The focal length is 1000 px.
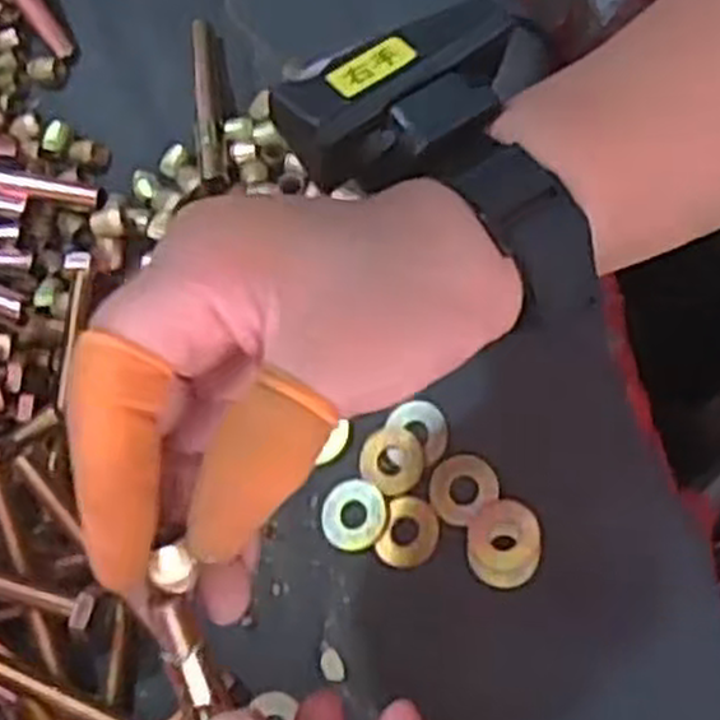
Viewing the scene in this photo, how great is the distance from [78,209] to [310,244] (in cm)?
21.1

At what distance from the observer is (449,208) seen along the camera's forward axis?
260 millimetres

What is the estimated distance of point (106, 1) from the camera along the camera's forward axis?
1.547ft

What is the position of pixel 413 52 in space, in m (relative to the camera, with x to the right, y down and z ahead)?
(0.015, -0.086, 0.275)

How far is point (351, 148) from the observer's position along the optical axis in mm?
275

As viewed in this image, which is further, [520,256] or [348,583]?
[348,583]

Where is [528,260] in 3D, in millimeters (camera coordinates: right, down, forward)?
(45, -27, 262)

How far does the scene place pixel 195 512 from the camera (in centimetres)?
24.1

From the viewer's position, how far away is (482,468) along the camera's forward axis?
1.147 ft

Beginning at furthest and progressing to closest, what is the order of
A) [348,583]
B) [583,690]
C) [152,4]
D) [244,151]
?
[152,4], [244,151], [348,583], [583,690]

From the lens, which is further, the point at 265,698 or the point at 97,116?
the point at 97,116

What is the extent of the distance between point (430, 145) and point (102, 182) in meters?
0.218

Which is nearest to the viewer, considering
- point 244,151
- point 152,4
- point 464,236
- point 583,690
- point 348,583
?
point 464,236

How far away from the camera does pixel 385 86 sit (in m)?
0.273

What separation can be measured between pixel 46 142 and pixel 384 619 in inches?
10.12

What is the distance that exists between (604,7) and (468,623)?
0.389m

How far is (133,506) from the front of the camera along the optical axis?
0.232m

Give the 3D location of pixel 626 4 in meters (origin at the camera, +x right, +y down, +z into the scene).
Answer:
(0.151, -0.202, 0.549)

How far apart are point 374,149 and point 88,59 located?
24.0 centimetres

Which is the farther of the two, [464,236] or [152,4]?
[152,4]

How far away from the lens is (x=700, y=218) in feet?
1.010

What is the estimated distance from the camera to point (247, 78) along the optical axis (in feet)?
1.426

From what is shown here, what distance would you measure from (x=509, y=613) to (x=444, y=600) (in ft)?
0.073
